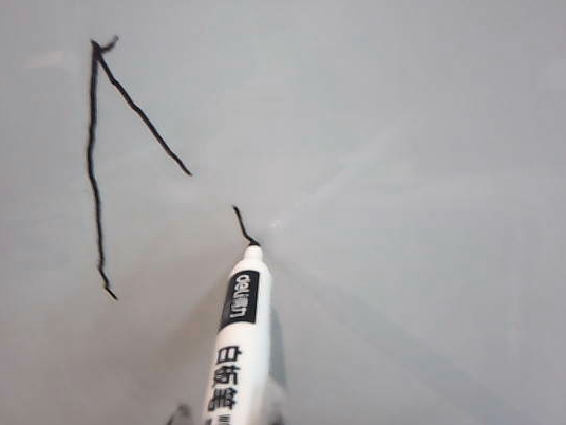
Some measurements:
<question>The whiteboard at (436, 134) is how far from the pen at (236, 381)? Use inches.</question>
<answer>3.5 in</answer>
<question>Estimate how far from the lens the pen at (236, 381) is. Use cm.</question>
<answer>11.3 cm</answer>
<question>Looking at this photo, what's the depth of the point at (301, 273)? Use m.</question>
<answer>0.183 m</answer>
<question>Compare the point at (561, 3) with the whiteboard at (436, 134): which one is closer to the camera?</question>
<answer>The point at (561, 3)</answer>
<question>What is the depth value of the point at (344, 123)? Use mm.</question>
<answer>152 mm</answer>
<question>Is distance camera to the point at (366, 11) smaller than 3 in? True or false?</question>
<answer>False</answer>
